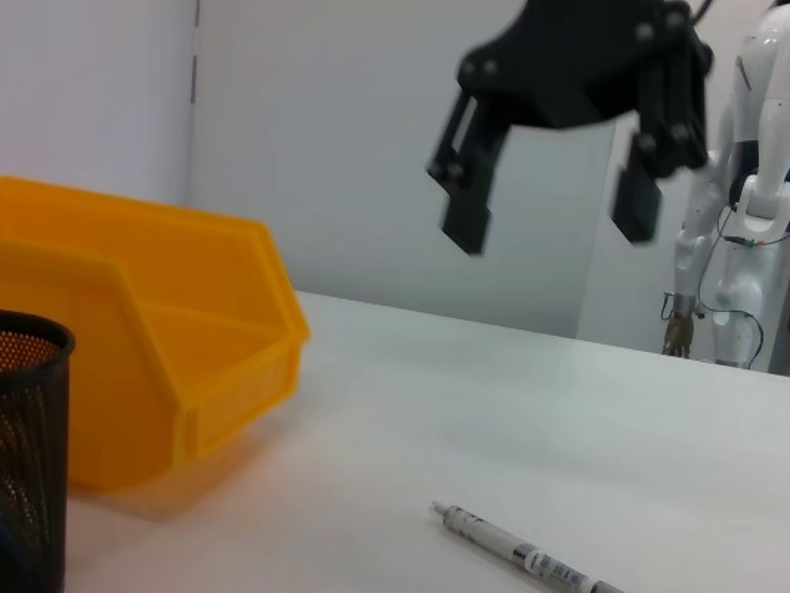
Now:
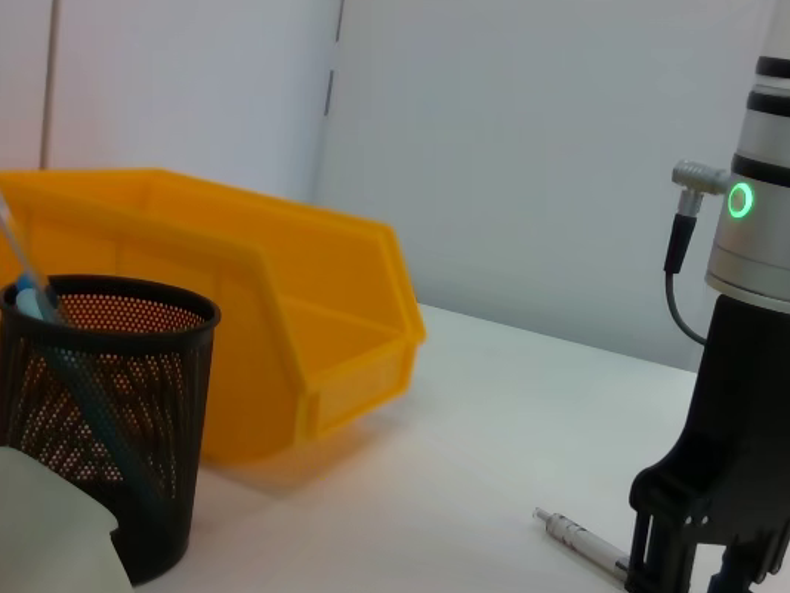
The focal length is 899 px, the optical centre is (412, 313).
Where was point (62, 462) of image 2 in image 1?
out of view
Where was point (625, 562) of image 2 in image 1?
[522, 550]
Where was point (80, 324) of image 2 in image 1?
out of view
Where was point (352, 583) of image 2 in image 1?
out of view
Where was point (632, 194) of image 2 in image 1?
[510, 168]
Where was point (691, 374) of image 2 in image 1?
[579, 343]
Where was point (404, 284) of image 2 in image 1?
[282, 283]
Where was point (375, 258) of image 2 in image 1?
[249, 258]
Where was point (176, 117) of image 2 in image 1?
[25, 120]
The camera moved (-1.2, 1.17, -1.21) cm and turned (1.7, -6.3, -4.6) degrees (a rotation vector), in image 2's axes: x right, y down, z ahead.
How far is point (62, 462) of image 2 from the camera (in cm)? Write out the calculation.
Same point in image 1: out of view, so can't triangulate
Depth ≈ 33.1 cm
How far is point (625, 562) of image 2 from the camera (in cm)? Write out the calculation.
Same point in image 1: (522, 550)
Lens distortion: small
Without the rotation = (522, 550) rotated by (-1.7, 6.3, 4.6) degrees = (604, 596)
Shift in y = 596 - 562 = 34 px
Pixels from centre = 596 - 313 = 283 px
Depth = (focal length × move down - pixels from centre × move ahead) / shift = (899 × 1.17 - 283 × (-1.21)) / 34 = (1051.83 - (-342.43)) / 34 = 1394.26 / 34 = 41.0 cm
